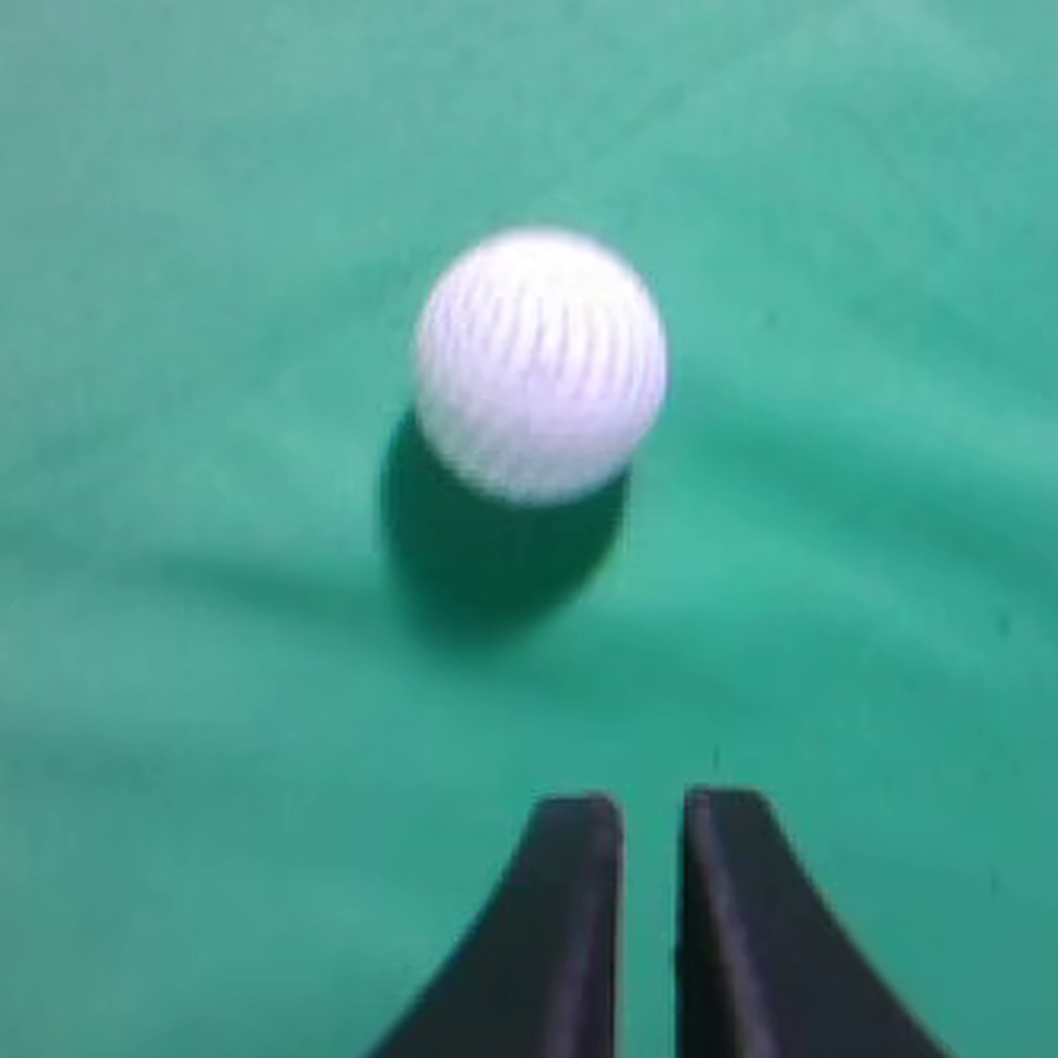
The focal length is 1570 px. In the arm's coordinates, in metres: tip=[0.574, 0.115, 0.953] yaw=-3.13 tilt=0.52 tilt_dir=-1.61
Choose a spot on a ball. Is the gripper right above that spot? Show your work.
Ball: pixel (538, 343)
Going straight down, the gripper lands at: (626, 822)
Offset right in the picture ~ -0.014 m
Offset up in the picture ~ 0.070 m
Picture right, in the arm's axes = (cos(yaw), sin(yaw)) = (cos(-3.13), sin(-3.13)) = (-1.000, -0.012)
Picture up, in the arm's axes = (-sin(yaw), cos(yaw)) = (0.012, -1.000)
Move = offset right * picture right + offset up * picture up = -0.014 * (-1.000, -0.012) + 0.070 * (0.012, -1.000) = (0.015, -0.070) m
New position = tip + move = (0.574, 0.115) + (0.015, -0.070) = (0.589, 0.045) m
Distance to move = sqrt(0.015**2 + (-0.070)**2) = 0.072 m
Lined up (within 0.02 m)? 0.072 >= 0.02, so no
